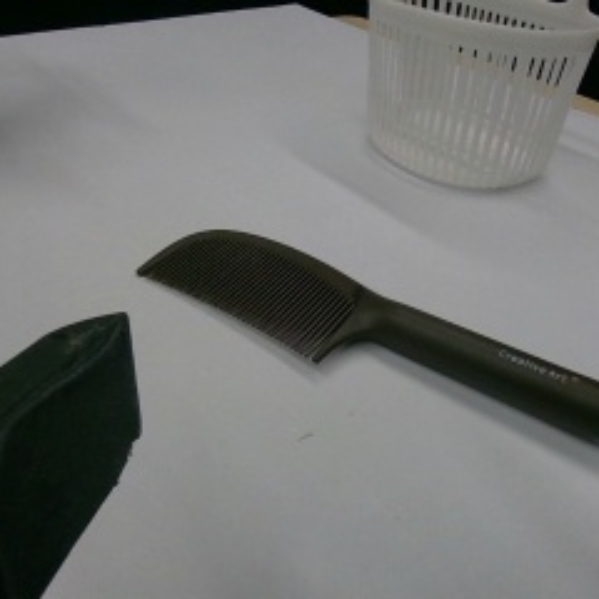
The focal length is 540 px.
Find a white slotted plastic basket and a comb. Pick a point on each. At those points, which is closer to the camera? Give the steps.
White slotted plastic basket: pixel (477, 61), depth ~ 27.9 cm
Comb: pixel (253, 278), depth ~ 24.3 cm
Compare the depths: 24.3 < 27.9
Closer to the camera: comb
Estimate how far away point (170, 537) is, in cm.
16.0
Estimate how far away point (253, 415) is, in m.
0.196
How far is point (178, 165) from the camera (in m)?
0.338
